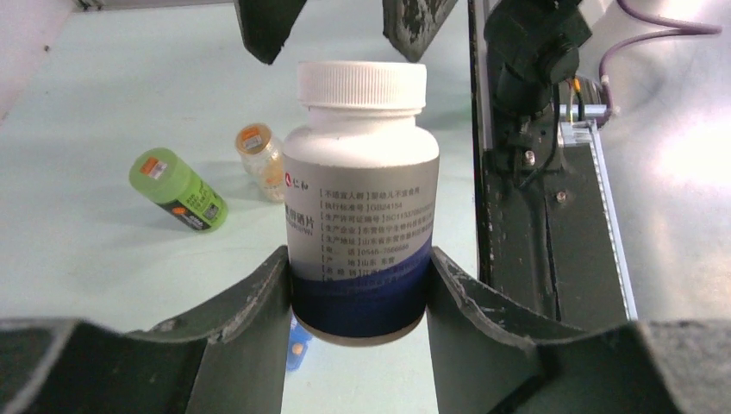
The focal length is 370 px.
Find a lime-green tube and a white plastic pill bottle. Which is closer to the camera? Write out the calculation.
Lime-green tube: at (177, 190), depth ≈ 36.0 cm
White plastic pill bottle: at (359, 172), depth ≈ 9.6 cm
Compare the depths: 9.6 < 36.0
Answer: white plastic pill bottle
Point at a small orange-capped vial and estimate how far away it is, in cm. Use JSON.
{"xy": [261, 159], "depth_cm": 37.0}
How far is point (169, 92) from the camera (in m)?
0.550
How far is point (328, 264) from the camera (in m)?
0.108
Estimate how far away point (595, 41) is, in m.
0.486
